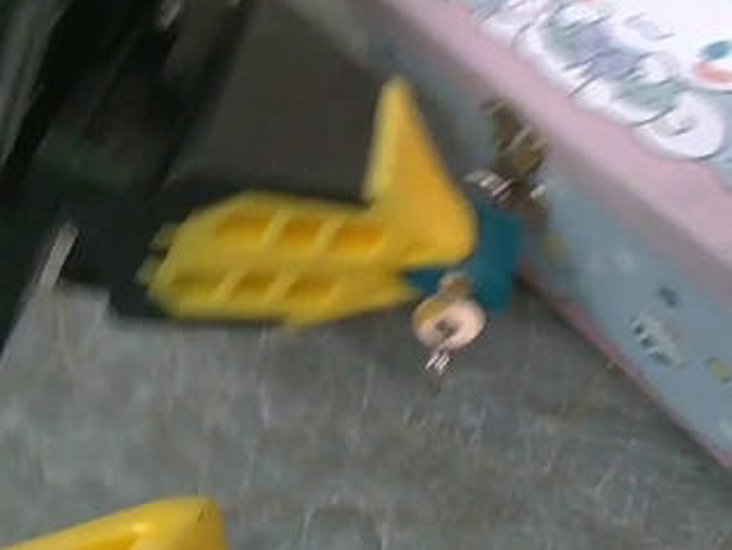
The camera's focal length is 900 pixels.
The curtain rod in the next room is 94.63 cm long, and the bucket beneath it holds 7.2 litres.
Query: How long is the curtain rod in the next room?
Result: The curtain rod in the next room is 94.63 cm long.
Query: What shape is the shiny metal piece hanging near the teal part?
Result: Round, like a disc
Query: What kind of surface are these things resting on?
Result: They are on a grey, scratched-looking surface.
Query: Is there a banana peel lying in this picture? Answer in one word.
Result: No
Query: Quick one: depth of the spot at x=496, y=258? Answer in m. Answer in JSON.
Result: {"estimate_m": 0.222}
